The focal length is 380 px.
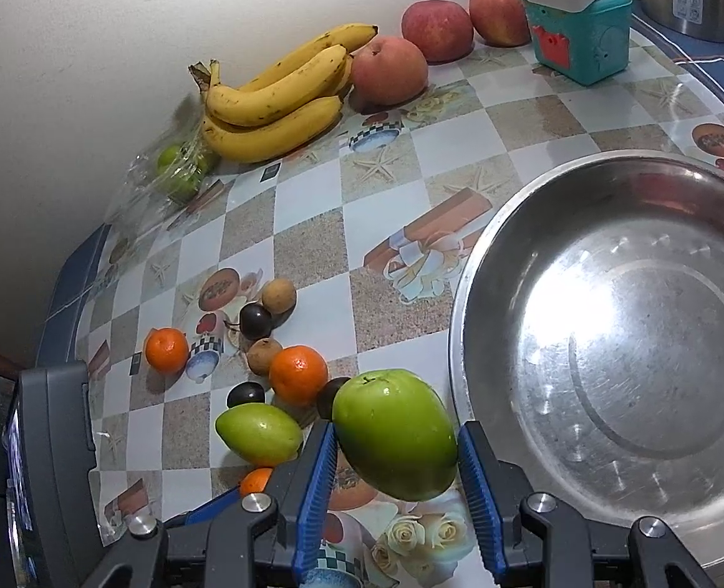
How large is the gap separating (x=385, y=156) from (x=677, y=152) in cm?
23.7

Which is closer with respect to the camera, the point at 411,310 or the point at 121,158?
the point at 411,310

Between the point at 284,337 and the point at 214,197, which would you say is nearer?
the point at 284,337

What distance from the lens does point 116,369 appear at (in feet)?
1.218

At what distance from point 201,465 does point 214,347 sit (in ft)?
0.324

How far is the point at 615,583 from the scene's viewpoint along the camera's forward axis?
51 millimetres

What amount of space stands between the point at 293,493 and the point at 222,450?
208 mm

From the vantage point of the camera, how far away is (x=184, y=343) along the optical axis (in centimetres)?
30.7

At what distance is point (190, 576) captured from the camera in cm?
6.0

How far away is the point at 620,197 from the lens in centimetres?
19.2

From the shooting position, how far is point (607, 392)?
0.164m

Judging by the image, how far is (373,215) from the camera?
283 mm

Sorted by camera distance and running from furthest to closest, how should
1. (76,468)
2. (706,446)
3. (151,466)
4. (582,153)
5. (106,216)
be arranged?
(106,216), (151,466), (582,153), (706,446), (76,468)

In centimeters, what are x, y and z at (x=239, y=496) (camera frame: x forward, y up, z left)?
(20.1, -12.1, 7.7)

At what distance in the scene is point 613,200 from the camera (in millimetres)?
194

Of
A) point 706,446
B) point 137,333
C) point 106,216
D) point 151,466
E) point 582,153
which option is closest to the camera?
point 706,446

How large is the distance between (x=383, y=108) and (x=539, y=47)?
0.165 metres

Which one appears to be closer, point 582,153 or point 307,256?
point 582,153

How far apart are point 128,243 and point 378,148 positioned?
1.311ft

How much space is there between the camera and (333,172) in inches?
12.84

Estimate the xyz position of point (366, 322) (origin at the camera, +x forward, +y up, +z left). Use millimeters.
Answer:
(248, -18, -3)

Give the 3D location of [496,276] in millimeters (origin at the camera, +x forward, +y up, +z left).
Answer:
(198, 10, -73)

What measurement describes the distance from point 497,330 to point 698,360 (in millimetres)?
120
